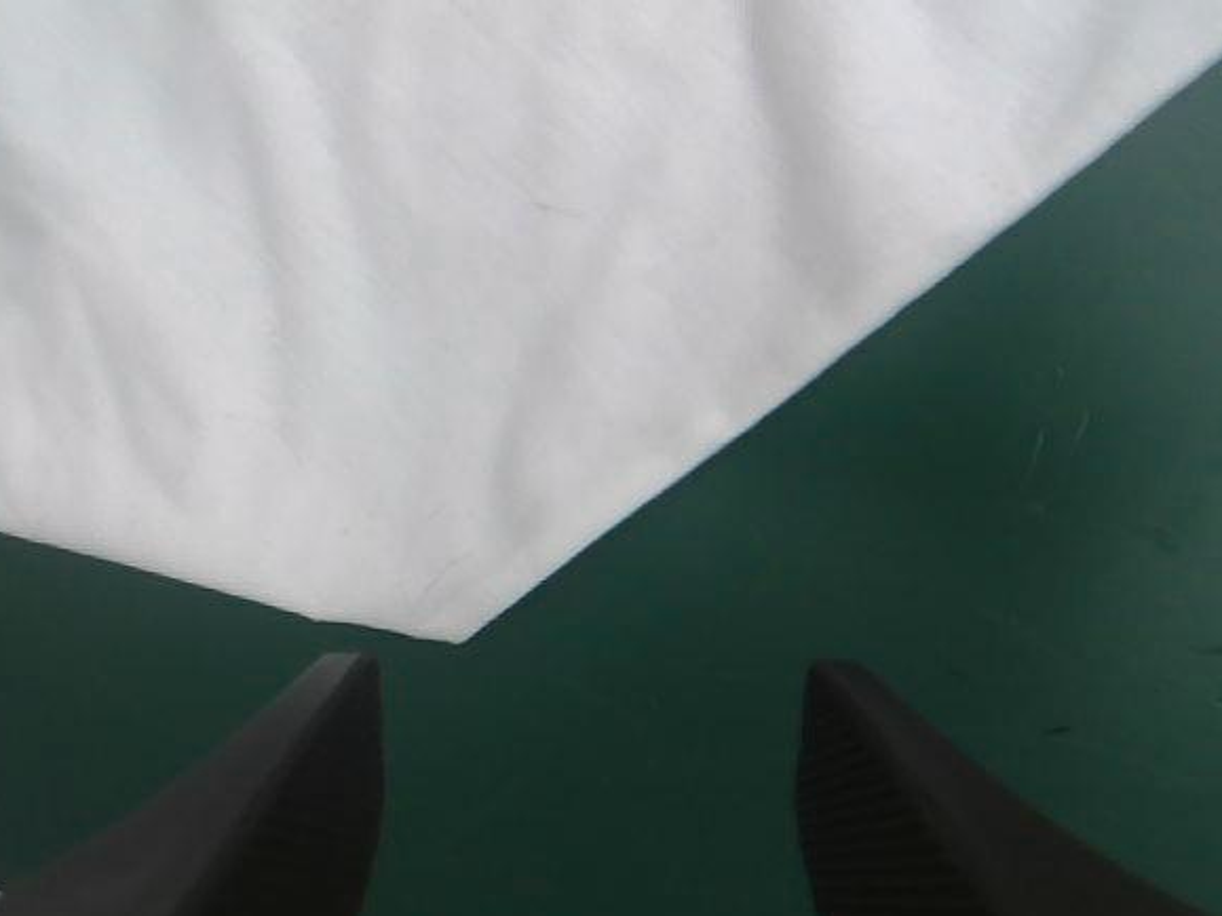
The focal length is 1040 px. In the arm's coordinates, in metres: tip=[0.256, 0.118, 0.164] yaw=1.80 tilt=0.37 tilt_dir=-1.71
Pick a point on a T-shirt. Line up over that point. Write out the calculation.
T-shirt: at (412, 317)
Going straight down, the gripper lands at: (737, 527)
Gap right in the picture ≈ -0.070 m
Gap up in the picture ≈ 0.038 m
Picture right, in the arm's axes = (cos(yaw), sin(yaw)) = (cos(1.80), sin(1.80)) = (-0.227, 0.974)
Picture up, in the arm's axes = (-sin(yaw), cos(yaw)) = (-0.974, -0.227)
Move = gap right × picture right + gap up × picture up = -0.070 × (-0.227, 0.974) + 0.038 × (-0.974, -0.227) = (-0.021, -0.077) m
Goal = tip + move = (0.256, 0.118) + (-0.021, -0.077) = (0.235, 0.041) m
Length of the move = √((-0.021)² + (-0.077)²) = 0.080 m
Already lined up (within 0.02 m)? 0.080 ≥ 0.02, so no
